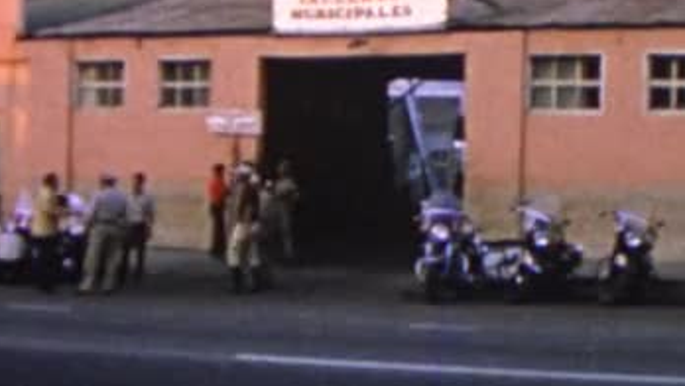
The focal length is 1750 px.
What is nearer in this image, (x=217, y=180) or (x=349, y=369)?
(x=349, y=369)

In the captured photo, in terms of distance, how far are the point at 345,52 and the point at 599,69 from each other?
3.84m

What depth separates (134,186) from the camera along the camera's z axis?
21944mm

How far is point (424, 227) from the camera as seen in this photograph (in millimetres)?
19200

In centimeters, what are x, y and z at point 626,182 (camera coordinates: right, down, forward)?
(334, -13, 2051)

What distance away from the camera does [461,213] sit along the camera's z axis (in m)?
19.5

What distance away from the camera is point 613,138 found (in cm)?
2070

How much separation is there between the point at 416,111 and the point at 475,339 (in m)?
12.9

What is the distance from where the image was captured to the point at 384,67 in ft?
83.7

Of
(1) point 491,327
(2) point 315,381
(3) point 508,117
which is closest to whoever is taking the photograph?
(2) point 315,381

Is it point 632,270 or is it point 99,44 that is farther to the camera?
point 99,44

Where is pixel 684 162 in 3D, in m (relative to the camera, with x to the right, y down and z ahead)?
(3.97, -0.36, 20.35)

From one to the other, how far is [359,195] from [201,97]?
4.36 meters

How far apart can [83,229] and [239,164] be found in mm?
3456

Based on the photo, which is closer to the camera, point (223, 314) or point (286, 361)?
point (286, 361)

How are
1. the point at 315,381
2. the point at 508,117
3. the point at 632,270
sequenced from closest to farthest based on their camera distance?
the point at 315,381, the point at 632,270, the point at 508,117

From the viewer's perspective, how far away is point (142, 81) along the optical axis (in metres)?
22.6

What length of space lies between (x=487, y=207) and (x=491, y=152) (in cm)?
69

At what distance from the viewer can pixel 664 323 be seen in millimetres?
15863

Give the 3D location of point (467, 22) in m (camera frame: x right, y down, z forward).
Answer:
(1.57, -2.14, 21.94)

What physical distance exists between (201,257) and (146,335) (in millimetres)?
8464

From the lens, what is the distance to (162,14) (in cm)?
2325

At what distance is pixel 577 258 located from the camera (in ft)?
60.7
